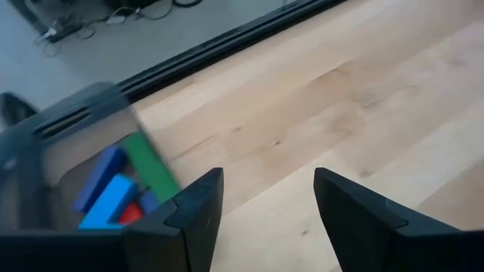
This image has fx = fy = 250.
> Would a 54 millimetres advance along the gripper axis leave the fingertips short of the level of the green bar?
yep
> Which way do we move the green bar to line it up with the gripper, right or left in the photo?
right
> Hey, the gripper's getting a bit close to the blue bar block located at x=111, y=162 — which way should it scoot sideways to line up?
left
